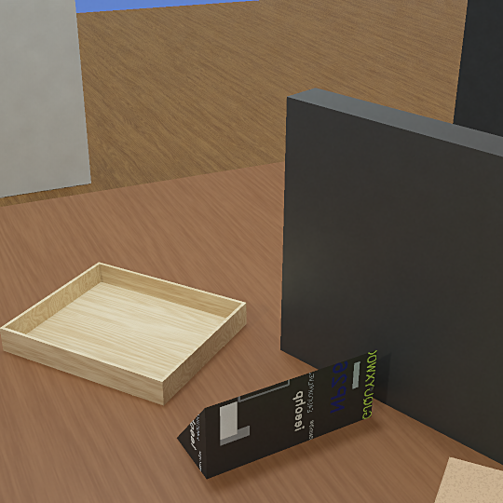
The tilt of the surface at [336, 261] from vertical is 0 degrees.
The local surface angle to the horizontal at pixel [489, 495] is 0 degrees.
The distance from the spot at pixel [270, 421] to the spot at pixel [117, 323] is 7 inches.
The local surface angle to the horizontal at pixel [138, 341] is 0 degrees.
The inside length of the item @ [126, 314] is 5 inches.
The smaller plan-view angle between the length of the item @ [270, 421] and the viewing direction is 61 degrees.
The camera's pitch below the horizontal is 27 degrees.
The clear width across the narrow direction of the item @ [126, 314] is 4 inches.
